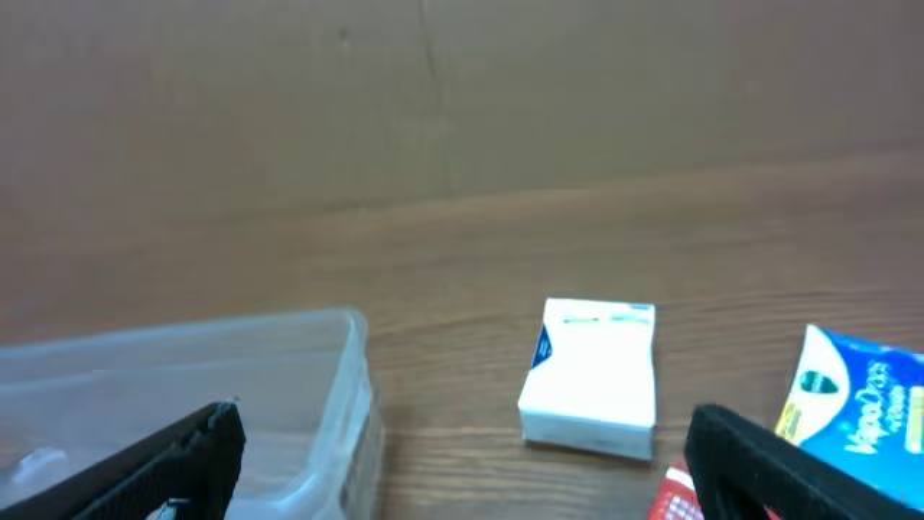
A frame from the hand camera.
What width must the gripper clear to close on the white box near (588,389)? 7.8 centimetres.
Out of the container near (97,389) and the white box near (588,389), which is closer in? The white box.
